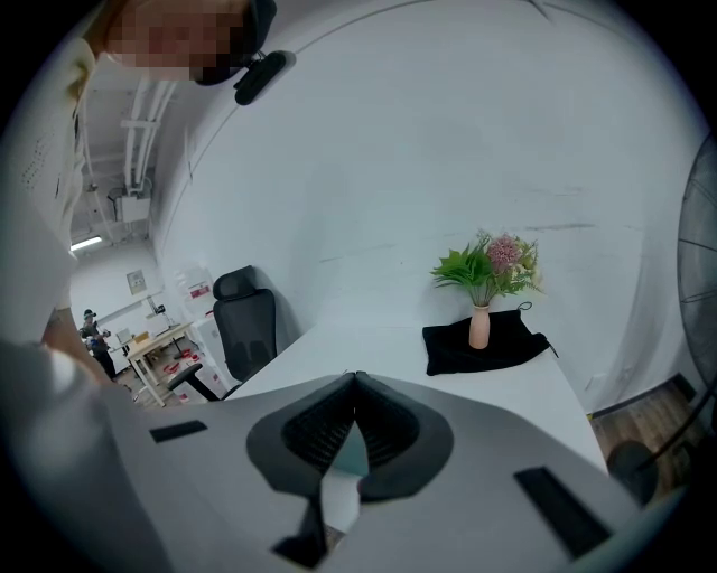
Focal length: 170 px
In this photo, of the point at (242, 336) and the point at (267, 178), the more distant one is the point at (242, 336).
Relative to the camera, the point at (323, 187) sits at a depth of 22 inches.
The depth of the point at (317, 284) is 28 inches.
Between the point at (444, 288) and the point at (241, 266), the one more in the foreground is the point at (444, 288).
